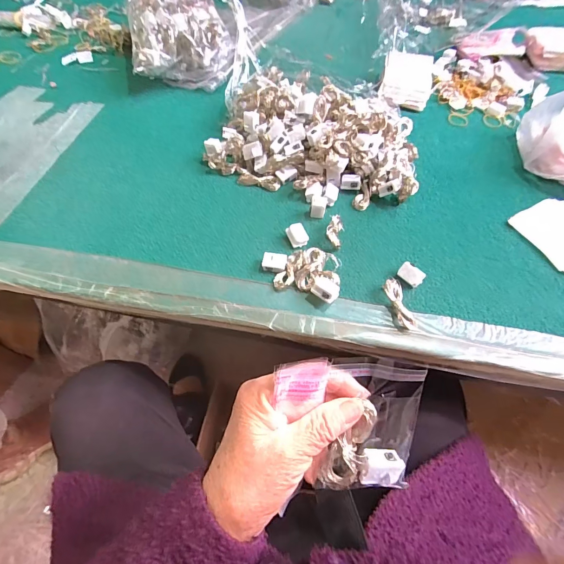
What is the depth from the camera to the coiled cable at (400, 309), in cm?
38.4
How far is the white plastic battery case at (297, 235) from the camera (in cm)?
42.9
